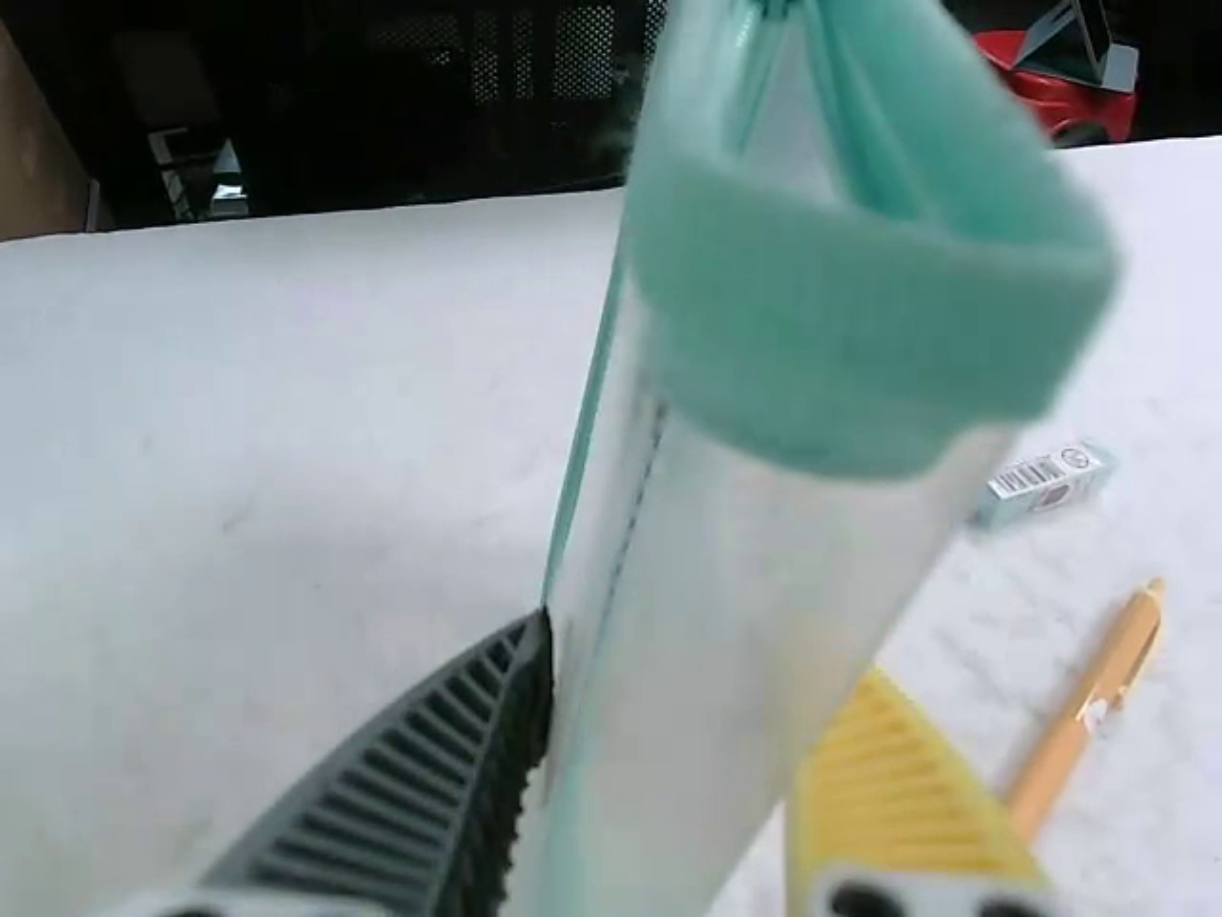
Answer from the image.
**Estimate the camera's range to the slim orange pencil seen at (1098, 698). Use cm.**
The camera is 27.0 cm from the slim orange pencil seen at (1098, 698).

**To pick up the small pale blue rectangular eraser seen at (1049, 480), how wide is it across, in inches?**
Best guess: 0.8 in.

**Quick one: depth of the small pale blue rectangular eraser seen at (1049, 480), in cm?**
Looks like 32.5 cm.

